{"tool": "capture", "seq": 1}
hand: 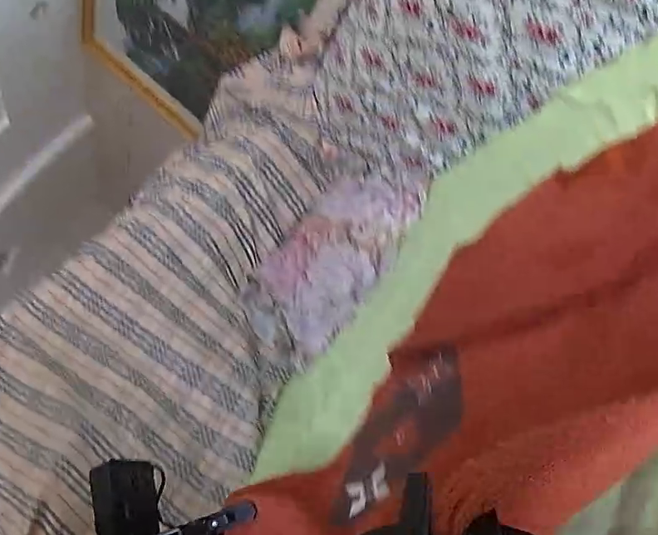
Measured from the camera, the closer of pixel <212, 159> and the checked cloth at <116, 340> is the checked cloth at <116, 340>.
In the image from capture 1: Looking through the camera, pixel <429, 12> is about 750 millimetres away.
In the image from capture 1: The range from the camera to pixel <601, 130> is 558 millimetres.
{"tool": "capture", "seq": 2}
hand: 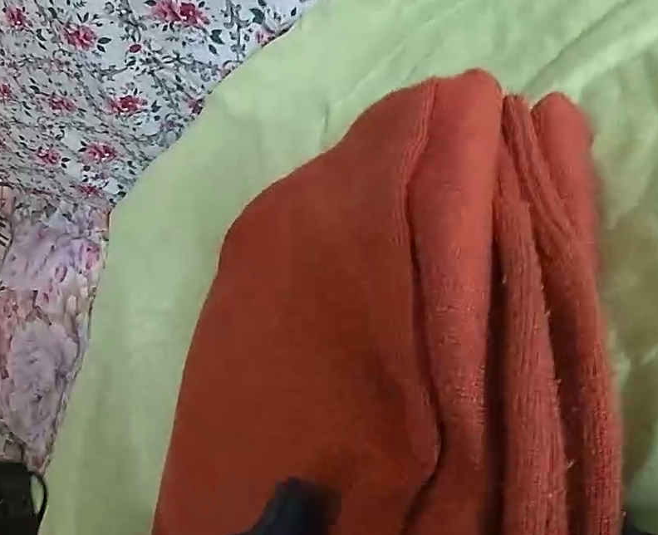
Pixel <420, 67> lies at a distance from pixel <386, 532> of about 236 millimetres.
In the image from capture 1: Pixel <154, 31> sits 1665 millimetres from the camera.
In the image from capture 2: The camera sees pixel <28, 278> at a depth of 759 millimetres.
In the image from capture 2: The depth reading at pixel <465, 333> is 100 millimetres.
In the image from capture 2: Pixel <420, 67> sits 261 millimetres from the camera.
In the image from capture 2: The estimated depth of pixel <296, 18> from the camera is 417 millimetres.
